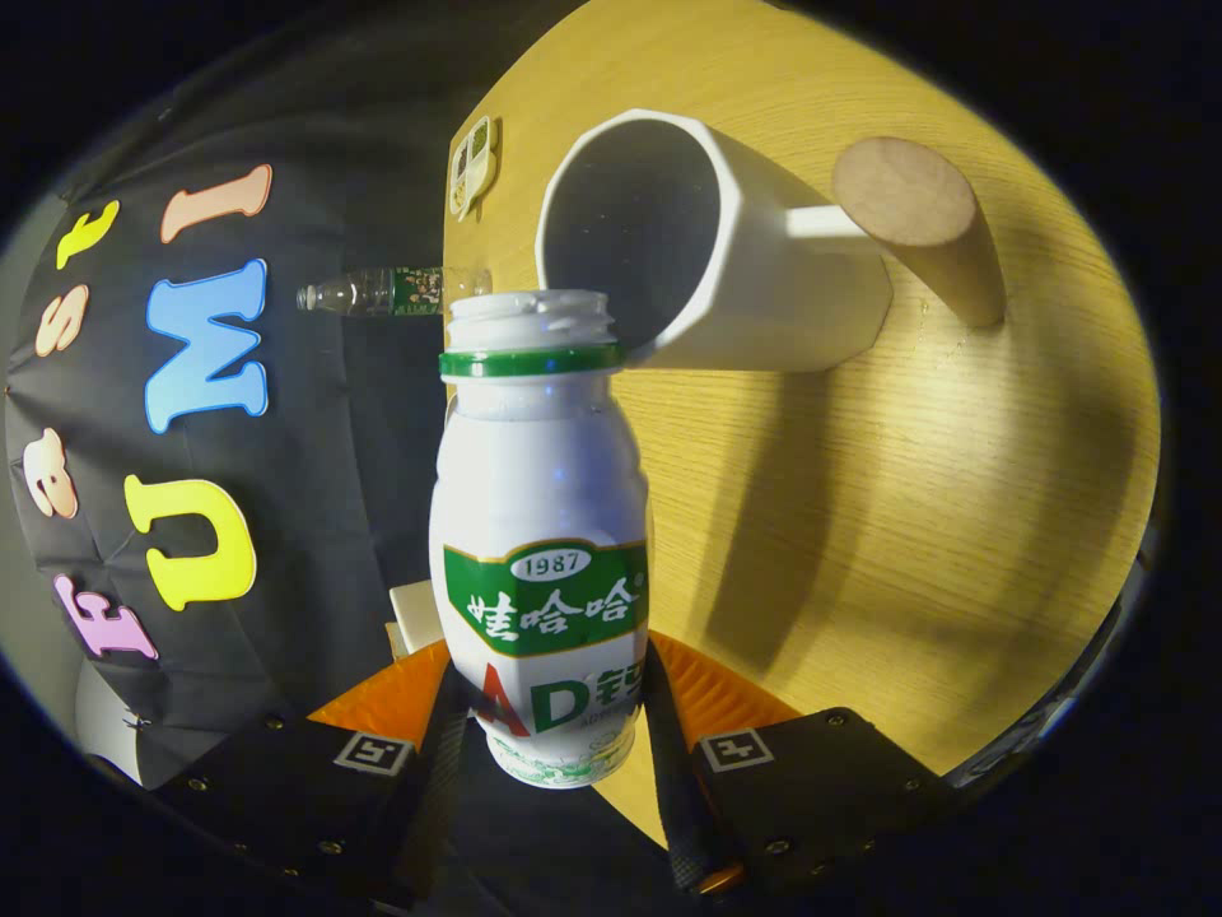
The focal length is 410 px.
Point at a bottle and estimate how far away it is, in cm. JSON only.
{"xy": [541, 536], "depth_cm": 8.1}
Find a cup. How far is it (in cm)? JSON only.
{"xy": [752, 275], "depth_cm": 7.4}
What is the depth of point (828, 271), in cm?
8.0
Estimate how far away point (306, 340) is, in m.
0.624
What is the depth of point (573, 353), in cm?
7.7
